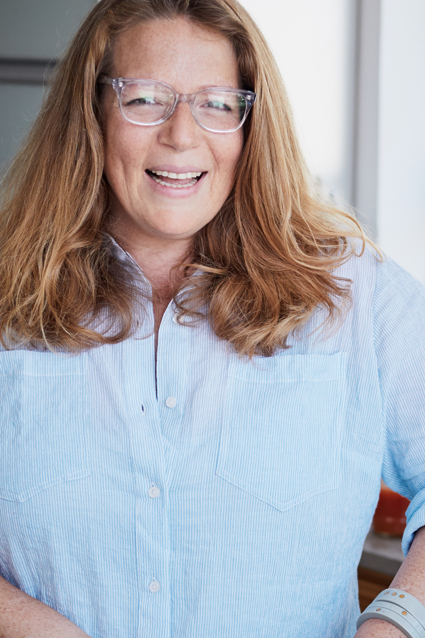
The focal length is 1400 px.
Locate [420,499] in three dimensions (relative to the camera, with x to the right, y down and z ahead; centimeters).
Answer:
(21, 18, 142)

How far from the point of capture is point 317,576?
54.8 inches

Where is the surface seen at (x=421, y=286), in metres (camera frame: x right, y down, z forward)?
(0.22, -0.03, 1.48)

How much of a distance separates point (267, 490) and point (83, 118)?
402 mm

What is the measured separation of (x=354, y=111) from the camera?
3.29 metres

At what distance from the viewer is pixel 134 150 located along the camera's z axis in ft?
4.47

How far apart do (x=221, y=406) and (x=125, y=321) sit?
13 centimetres

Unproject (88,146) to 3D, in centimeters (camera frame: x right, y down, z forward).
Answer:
(-12, -17, 141)

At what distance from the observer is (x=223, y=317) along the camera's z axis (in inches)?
54.6

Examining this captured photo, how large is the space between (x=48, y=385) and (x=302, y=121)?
6.21ft

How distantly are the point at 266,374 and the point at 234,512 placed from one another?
0.45 ft

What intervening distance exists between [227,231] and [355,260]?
0.14 meters

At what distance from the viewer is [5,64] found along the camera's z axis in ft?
8.83

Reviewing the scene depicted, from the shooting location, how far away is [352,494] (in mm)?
1405

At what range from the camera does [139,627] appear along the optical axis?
1349mm

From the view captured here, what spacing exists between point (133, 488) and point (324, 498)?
19 centimetres

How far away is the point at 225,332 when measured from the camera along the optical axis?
54.4 inches

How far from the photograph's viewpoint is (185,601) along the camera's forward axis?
1.35 meters
